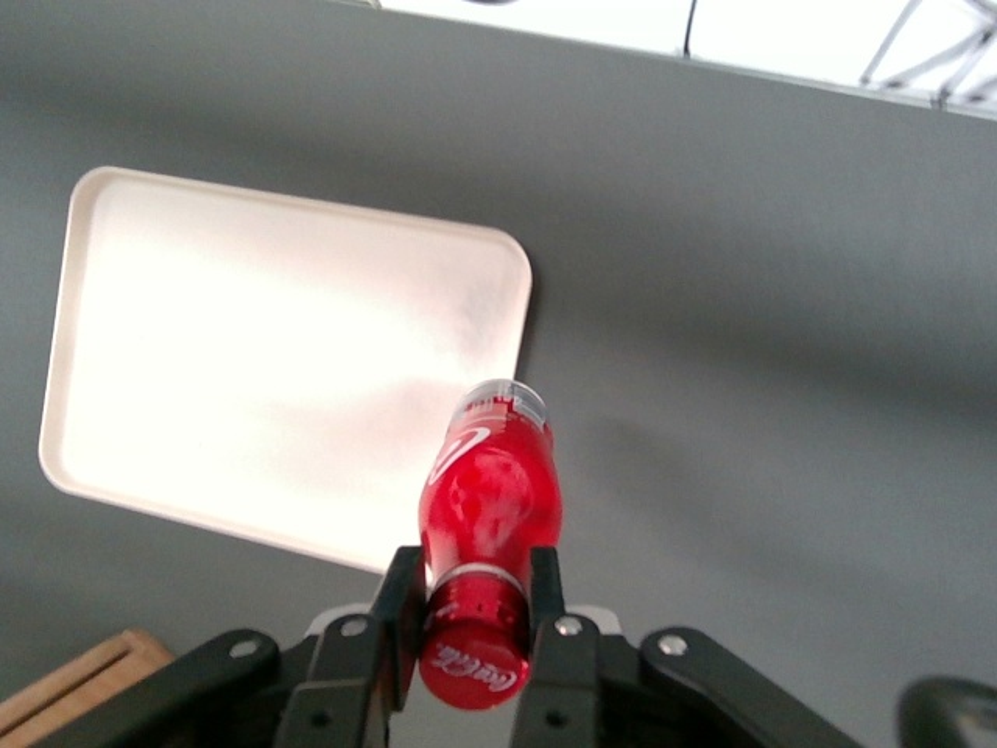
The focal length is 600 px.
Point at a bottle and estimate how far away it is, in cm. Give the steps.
Pixel: (489, 505)
Opposite edges: (422, 544), (553, 544)
Size in the image = 553 - 422 = 131 px
Actual size ≈ 4.1 cm
Distance from the camera = focal length × actual size / size in the image = 600 × 4.1 / 131 = 18.8 cm
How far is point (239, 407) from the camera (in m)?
0.48
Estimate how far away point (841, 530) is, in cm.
42.2
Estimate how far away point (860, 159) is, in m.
0.41
